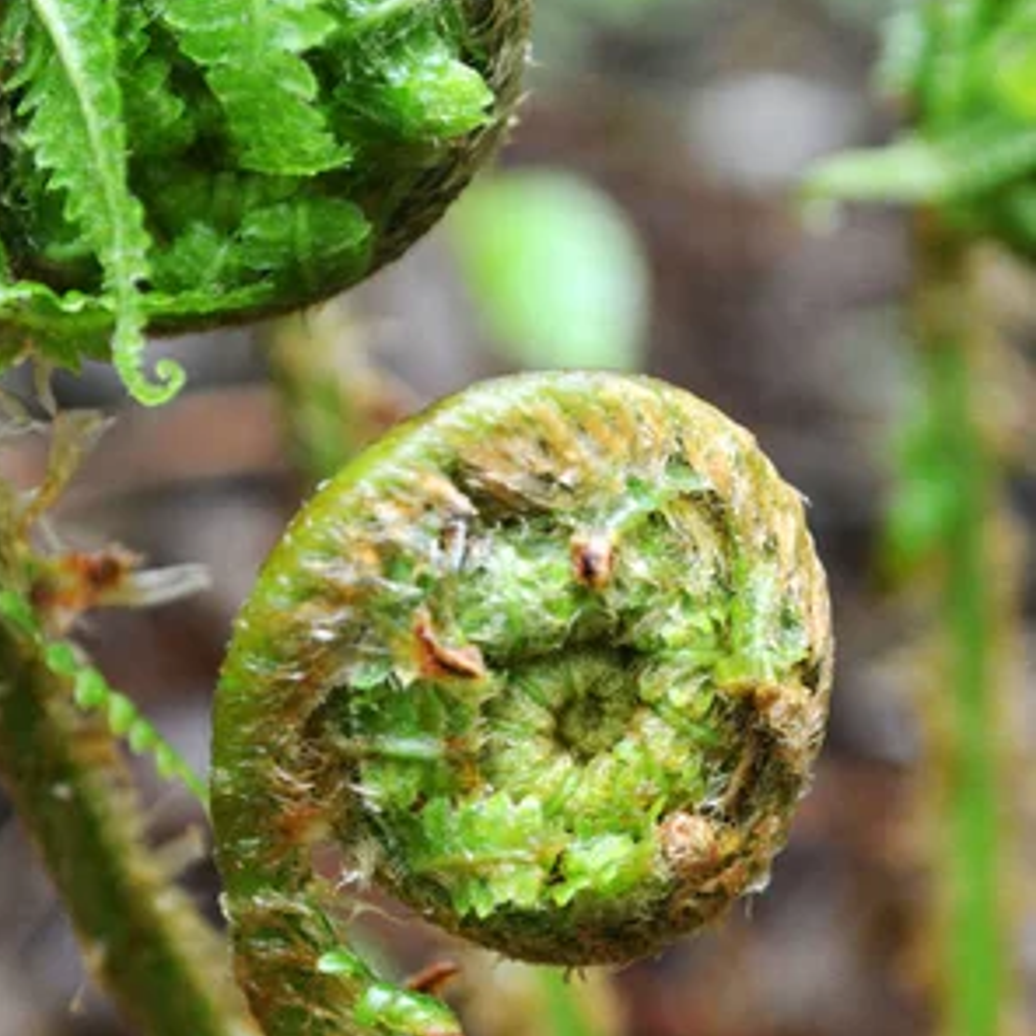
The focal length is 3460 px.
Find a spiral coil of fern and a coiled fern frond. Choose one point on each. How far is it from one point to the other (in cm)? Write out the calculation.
Spiral coil of fern: at (540, 670), depth ~ 18.8 cm
Coiled fern frond: at (225, 43), depth ~ 18.8 cm
Offset in the image plane ~ 3.8 cm
Depth offset = 18.8 - 18.8 = 0.0 cm
Total distance = sqrt(offset in the image plane**2 + depth offset**2) = sqrt(3.8**2 + 0.0**2) = 3.8 cm
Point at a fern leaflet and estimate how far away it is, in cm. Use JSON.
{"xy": [89, 92], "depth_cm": 18.7}
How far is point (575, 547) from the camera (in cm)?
18.5
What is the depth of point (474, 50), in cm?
19.5
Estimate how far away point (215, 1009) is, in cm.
22.1
